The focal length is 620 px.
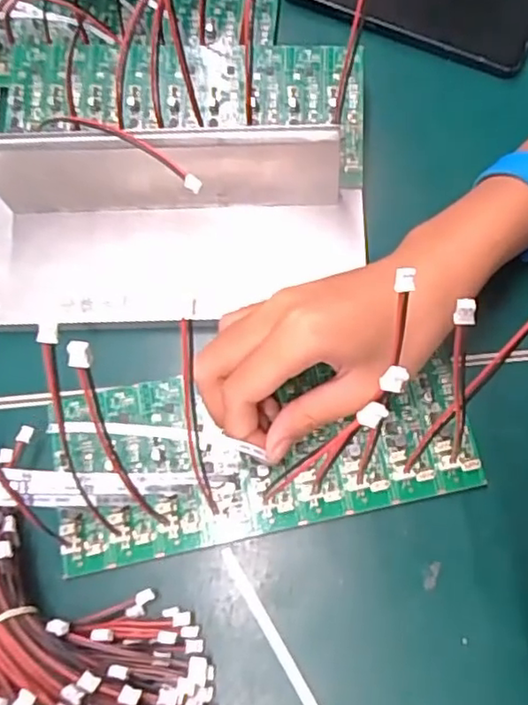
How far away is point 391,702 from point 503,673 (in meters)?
0.050

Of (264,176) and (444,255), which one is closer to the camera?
(444,255)

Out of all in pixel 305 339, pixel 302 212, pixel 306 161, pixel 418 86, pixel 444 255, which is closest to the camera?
pixel 305 339

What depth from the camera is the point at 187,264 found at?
13.00 inches

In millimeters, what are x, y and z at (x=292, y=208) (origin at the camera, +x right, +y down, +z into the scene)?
(16, -77, 335)

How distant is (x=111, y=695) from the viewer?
9.60 inches

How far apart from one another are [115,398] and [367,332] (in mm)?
133

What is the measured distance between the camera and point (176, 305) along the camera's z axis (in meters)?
0.320

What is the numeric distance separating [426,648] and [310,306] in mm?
159

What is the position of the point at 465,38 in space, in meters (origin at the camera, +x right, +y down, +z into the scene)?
(0.120, -0.187, 0.365)

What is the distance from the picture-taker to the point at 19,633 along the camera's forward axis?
25.2 centimetres

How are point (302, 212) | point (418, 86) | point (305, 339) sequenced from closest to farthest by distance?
point (305, 339) < point (302, 212) < point (418, 86)

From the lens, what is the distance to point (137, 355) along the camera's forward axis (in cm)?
33.0

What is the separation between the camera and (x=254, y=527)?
28.6cm

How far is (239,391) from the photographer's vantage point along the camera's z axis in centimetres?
26.3

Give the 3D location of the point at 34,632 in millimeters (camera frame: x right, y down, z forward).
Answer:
(-92, 113, 258)

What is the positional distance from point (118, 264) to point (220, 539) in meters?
0.151

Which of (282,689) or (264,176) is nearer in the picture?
(282,689)

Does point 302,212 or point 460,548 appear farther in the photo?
point 302,212

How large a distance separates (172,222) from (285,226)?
0.061 meters

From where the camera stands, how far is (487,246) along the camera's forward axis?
272 millimetres

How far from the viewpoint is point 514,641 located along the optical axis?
0.263m

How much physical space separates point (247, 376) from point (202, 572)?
9.7 centimetres
